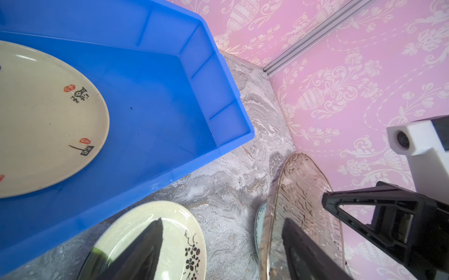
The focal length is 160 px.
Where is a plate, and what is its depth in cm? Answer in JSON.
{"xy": [55, 115], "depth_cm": 18.0}
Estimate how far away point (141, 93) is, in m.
0.265
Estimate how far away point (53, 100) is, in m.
0.183
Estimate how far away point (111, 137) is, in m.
0.216
